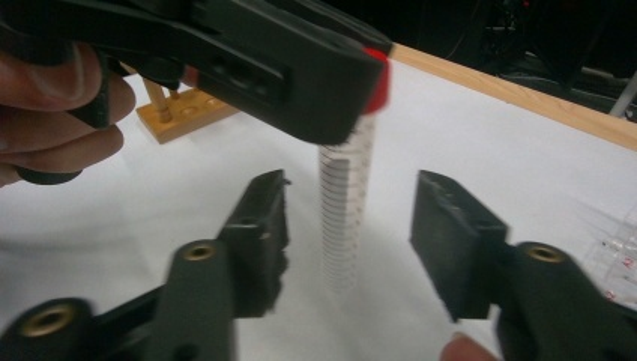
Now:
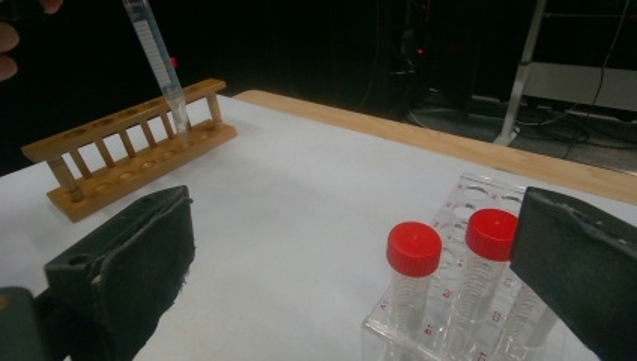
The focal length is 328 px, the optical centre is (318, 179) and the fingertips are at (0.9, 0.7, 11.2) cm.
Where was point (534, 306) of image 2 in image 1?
out of view
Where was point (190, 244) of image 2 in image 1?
[510, 283]
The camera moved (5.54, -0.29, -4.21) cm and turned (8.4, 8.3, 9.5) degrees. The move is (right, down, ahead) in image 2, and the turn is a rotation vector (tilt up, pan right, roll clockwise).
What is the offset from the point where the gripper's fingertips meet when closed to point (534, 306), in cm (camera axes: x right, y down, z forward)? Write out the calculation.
Match in image 1: out of view, so can't triangulate
Estimated depth ≈ 14.2 cm
Right of the camera = (x − centre x) × depth / focal length = (534 − 318) × 14.2 / 328 = 9.4 cm
Down from the camera = (y − centre y) × depth / focal length = (306 − 179) × 14.2 / 328 = 5.5 cm
Offset = (right, down, depth) − fingertips = (9.4, 5.5, 14.2) − (0.9, 0.7, 11.2) = (8.5, 4.8, 3.0) cm
Is that point where the fingertips would close? no
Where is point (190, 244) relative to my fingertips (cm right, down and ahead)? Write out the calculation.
Match in image 1: (510, 283)
Lens distortion: small
Without the rotation = (510, 283) rotated by (-8.4, -8.3, -9.5) degrees = (476, 299)
Parallax in x = 476 − 190 = 286 px
Pixels from centre = 476 − 318 = 158 px
Depth = (focal length × move right − pixels from centre × move ahead) / parallax = (328 × 5.54 − 158 × (-4.21)) / 286 = (1817.12 − (-665.18)) / 286 = 2482.3 / 286 = 8.7 cm
Right of the camera = (x − centre x) × depth / focal length = (190 − 318) × 8.7 / 328 = -3.4 cm
Down from the camera = (y − centre y) × depth / focal length = (244 − 179) × 8.7 / 328 = 1.7 cm
Offset = (right, down, depth) − fingertips = (-3.4, 1.7, 8.7) − (0.9, 0.7, 11.2) = (-4.3, 1.0, -2.5) cm
Is that point where the fingertips would close? maybe
